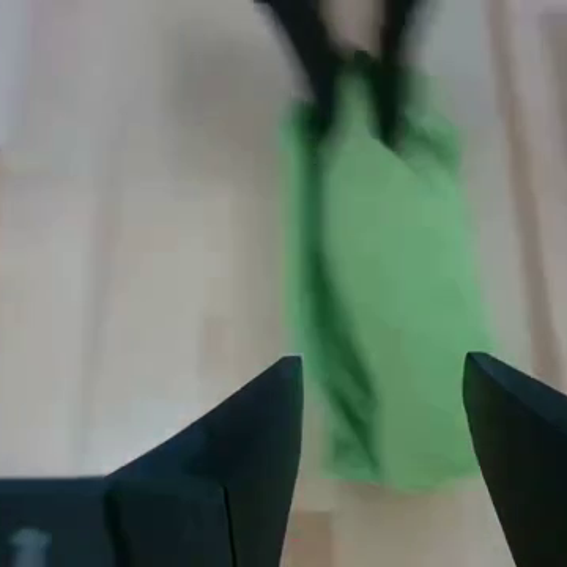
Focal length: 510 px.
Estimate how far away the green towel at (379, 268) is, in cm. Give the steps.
True span ≈ 16.0 cm
Edges: (347, 73), (416, 490)
Span in pixels = √((416 - 347)² + (490 - 73)²) = 423 px
Depth = focal length × true span / span in pixels = 510 × 16.0 / 423 = 19.3 cm
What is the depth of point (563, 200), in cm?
21.2
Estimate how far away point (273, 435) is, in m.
0.08
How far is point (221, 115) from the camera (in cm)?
21.7
